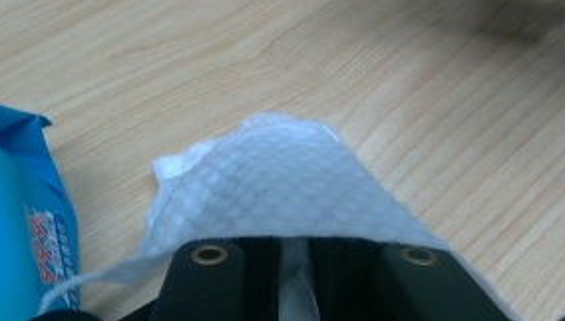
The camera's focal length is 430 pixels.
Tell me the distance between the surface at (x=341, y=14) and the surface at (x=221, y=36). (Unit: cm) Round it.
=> approx. 6 cm
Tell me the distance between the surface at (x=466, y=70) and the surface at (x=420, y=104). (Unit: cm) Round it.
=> approx. 3 cm
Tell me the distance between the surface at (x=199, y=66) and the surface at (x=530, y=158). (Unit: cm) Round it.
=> approx. 13 cm
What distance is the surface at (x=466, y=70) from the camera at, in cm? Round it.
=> approx. 18 cm
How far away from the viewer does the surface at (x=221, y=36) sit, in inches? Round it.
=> approx. 8 in
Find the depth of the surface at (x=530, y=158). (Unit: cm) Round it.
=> approx. 16 cm
